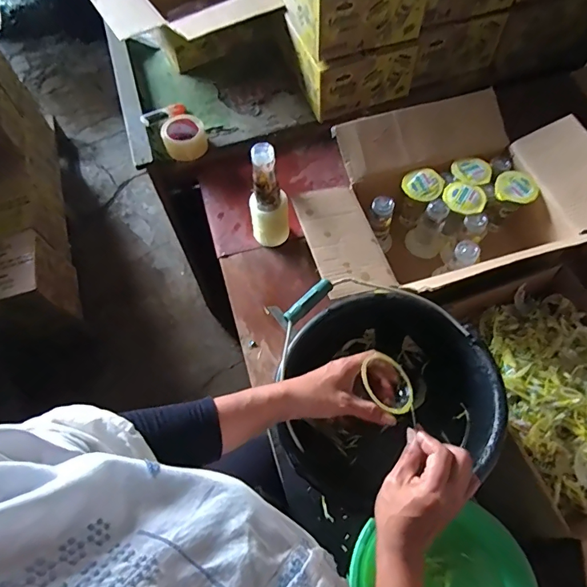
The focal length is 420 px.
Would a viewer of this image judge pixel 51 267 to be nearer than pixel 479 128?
No

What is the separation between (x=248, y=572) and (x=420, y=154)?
2.535 ft

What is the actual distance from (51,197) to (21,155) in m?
0.164

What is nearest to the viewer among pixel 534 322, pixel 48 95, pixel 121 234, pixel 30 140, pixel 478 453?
pixel 478 453

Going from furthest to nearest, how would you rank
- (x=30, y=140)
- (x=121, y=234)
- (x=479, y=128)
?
(x=121, y=234), (x=30, y=140), (x=479, y=128)

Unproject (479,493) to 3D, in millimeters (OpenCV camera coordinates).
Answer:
(283, 304, 636)

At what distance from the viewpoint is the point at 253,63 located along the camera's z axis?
4.016 ft

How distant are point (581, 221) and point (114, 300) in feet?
5.064

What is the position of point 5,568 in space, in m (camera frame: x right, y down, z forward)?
(-0.122, 0.116, 0.177)

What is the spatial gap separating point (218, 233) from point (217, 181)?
0.181 m

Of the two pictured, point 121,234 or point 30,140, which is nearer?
point 30,140

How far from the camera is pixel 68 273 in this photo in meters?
1.443

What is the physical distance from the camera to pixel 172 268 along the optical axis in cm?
168.6

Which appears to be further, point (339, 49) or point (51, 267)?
point (51, 267)

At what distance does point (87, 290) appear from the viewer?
5.576 ft

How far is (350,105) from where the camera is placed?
0.999m

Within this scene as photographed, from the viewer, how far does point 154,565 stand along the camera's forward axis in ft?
0.693

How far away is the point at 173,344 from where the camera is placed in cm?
155.3

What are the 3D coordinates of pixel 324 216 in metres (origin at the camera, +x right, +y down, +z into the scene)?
(0.056, -0.138, 0.750)

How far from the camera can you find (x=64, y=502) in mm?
209

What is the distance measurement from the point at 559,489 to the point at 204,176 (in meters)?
0.940

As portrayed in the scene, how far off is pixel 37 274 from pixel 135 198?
0.731m

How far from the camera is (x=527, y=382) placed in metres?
0.607
